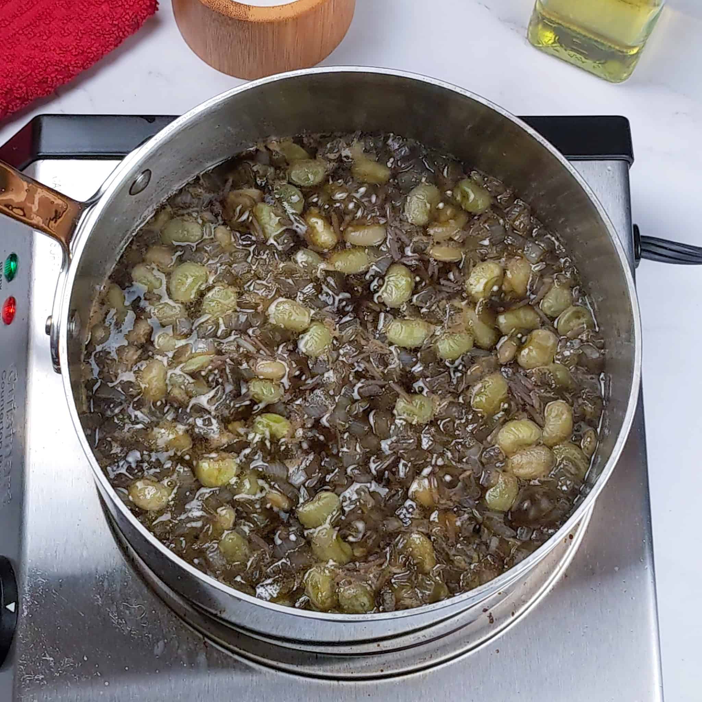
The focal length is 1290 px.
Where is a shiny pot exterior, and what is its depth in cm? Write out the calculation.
Pixel: (351, 113)
Edges: (144, 560), (490, 105)
Size in the image = sqrt((490 - 144)**2 + (560 - 105)**2) = 572 px
True size ~ 21.4 cm
Depth = focal length * true size / size in the image = 1290 * 21.4 / 572 = 48.3 cm
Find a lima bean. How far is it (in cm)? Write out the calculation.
Pixel: (408, 333)
Edges: (385, 334), (433, 330)
Size in the image = sqrt((433 - 385)**2 + (334 - 330)**2) = 48 px
True size ~ 1.8 cm
Depth = focal length * true size / size in the image = 1290 * 1.8 / 48 = 48.4 cm
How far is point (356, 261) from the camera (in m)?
0.502
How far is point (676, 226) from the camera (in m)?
0.586
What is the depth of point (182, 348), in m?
0.491
